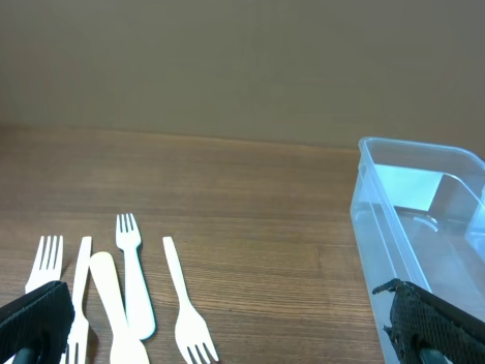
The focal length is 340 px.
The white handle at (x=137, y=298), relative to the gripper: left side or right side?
Left
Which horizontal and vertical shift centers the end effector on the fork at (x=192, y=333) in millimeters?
Left: 32 millimeters and down: 158 millimeters
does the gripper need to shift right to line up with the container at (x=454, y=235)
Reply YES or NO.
YES
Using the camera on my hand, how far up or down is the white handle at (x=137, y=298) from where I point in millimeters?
Down: 150 millimeters
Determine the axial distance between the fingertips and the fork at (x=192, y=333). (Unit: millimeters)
116 millimeters
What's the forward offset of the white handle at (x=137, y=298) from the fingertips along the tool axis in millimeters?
146 millimeters
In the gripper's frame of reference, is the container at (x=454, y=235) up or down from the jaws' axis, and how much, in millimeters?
Down: 169 millimeters
